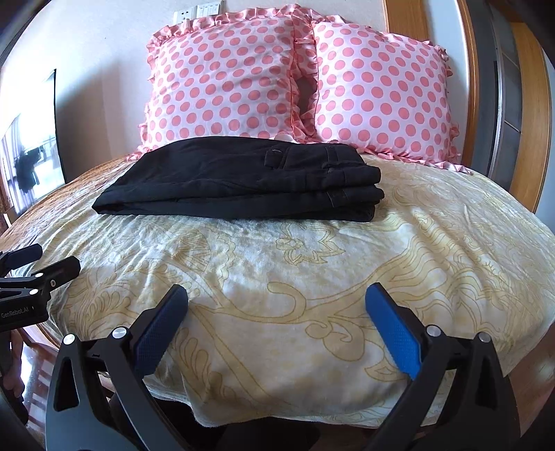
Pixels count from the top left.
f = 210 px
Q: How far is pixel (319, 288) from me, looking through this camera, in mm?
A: 120 millimetres
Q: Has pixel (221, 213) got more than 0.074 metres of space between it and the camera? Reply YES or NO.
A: YES
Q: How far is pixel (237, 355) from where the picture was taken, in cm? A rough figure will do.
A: 8 centimetres
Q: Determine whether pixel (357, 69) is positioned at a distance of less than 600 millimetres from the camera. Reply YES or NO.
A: YES
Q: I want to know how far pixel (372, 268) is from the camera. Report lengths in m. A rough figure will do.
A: 0.13 metres
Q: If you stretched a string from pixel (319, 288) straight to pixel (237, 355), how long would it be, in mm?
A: 61 millimetres
